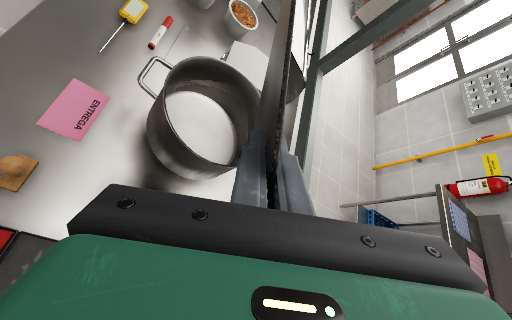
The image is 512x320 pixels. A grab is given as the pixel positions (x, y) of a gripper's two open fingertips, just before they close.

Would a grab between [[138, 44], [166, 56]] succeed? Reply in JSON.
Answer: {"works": false, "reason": "off_balance"}

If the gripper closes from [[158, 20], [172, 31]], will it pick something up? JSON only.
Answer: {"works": true}

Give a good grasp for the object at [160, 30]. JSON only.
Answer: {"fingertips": [[153, 28], [166, 38]]}

